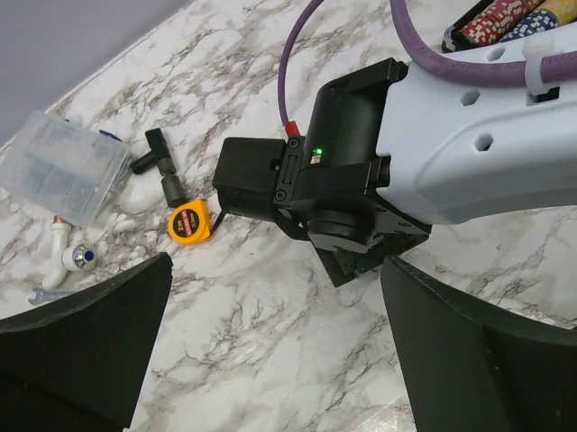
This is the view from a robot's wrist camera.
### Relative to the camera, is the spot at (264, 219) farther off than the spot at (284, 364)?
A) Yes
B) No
B

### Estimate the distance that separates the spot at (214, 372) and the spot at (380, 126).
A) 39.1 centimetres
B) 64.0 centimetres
A

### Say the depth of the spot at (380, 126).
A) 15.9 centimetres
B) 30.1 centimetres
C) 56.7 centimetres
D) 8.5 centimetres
A

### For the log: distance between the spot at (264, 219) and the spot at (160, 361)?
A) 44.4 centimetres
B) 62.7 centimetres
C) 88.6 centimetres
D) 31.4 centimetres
D

